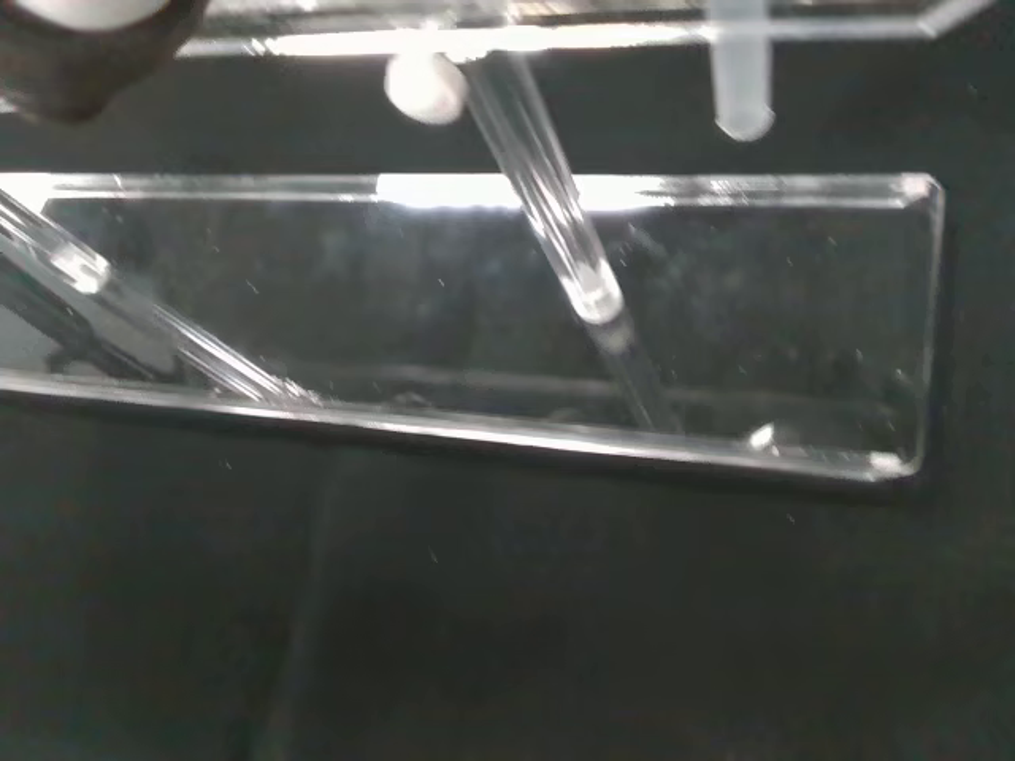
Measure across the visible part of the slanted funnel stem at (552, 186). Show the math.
Actual span: about 1.4 cm
Edge pixels: (520, 200), (571, 178)
Span in pixels = sqrt((571 - 520)^2 + (200 - 178)^2) = 56 px
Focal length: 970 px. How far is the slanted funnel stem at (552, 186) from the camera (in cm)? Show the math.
Distance from the camera = focal length * actual span / span in pixels = 970 * 1.4 / 56 = 24.2 cm
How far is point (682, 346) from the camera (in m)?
0.295
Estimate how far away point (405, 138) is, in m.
0.363
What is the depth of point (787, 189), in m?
0.307
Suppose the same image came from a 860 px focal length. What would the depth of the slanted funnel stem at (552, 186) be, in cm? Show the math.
Distance from the camera = focal length * actual span / span in pixels = 860 * 1.4 / 56 = 21.5 cm
